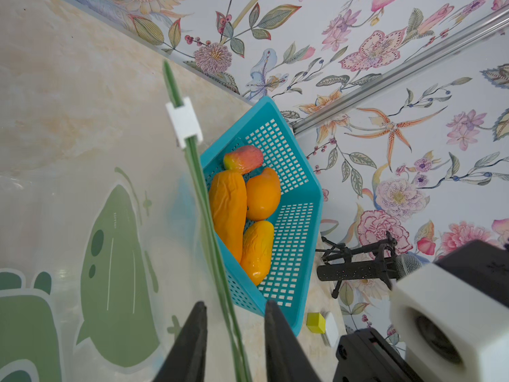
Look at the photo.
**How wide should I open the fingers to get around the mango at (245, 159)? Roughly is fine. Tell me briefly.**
5 cm or so.

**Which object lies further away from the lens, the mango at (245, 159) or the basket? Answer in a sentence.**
That's the basket.

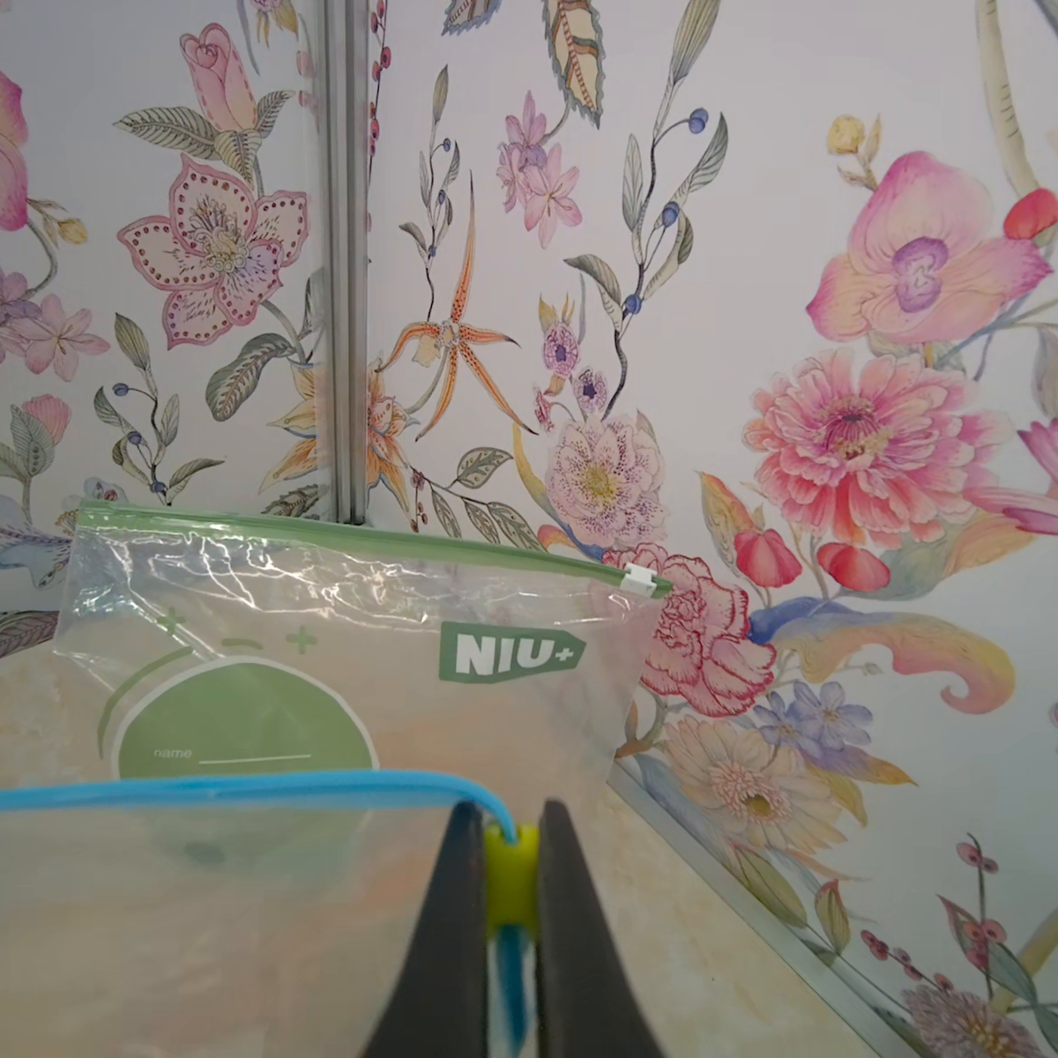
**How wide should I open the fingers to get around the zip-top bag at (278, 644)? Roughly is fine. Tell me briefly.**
10 cm or so.

